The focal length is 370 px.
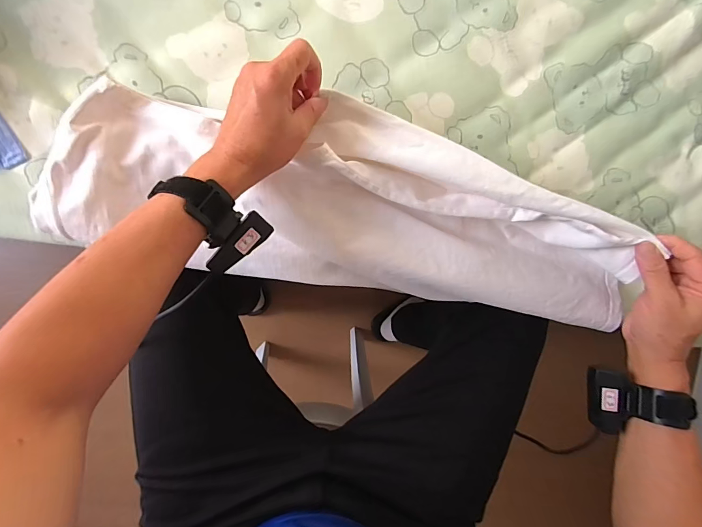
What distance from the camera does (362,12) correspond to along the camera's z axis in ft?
1.465

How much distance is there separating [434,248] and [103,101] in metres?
0.385

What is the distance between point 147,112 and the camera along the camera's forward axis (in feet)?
1.313

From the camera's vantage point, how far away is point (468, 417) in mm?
504

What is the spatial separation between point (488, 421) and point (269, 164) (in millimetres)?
449

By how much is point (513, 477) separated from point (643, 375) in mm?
648

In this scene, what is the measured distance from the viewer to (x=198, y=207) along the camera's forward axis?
30.6 centimetres

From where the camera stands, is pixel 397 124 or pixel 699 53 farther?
pixel 699 53

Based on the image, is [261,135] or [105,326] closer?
[105,326]

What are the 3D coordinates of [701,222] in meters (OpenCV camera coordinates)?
(0.478, -0.056, 0.506)

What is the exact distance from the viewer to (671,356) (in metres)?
0.387

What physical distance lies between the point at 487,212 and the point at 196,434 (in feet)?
1.452

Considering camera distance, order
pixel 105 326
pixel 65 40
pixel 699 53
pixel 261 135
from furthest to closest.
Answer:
pixel 699 53 > pixel 65 40 > pixel 261 135 > pixel 105 326

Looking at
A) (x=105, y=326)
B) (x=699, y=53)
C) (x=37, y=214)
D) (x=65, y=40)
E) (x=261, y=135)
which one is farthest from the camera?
(x=699, y=53)

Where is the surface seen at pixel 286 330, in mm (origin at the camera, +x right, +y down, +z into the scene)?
(-185, 192, 1066)

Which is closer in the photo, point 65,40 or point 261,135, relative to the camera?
point 261,135

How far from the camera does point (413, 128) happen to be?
400mm

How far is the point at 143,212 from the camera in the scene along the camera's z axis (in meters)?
0.295

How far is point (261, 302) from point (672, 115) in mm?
858

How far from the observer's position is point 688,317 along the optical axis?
1.214 feet

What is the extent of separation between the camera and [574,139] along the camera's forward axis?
1.579 ft

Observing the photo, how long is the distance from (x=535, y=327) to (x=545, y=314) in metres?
0.107

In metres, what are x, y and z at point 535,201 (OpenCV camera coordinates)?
(0.197, -0.066, 0.396)
